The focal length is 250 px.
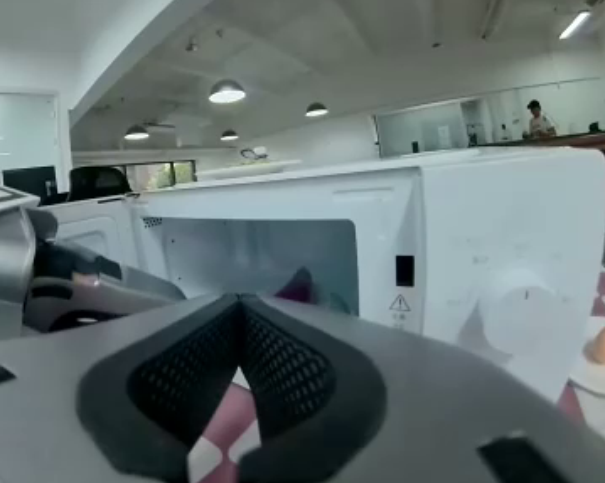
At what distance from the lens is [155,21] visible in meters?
1.039

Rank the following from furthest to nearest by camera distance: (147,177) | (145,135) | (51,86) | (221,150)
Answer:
(221,150) → (147,177) → (145,135) → (51,86)

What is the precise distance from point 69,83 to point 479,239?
3.800 m

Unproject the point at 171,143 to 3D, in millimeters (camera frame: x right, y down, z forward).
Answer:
(-3011, -2187, 5035)

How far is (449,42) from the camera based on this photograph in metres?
3.737

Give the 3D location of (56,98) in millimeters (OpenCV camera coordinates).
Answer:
(-2844, -1540, 1771)

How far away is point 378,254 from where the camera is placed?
18.0 centimetres

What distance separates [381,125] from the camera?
17.241ft

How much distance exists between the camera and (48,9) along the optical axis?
1.206 metres

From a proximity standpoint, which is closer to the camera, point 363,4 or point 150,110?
point 363,4

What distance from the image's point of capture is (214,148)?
5.653 metres

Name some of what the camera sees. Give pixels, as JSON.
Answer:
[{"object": "microwave", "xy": [496, 236]}]

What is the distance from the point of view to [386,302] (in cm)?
18.8

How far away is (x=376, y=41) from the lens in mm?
3663

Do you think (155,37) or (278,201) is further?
(155,37)

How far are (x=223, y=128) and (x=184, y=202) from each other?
6.304 m

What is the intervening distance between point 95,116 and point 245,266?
212.23 inches

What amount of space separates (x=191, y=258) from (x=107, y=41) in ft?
8.225
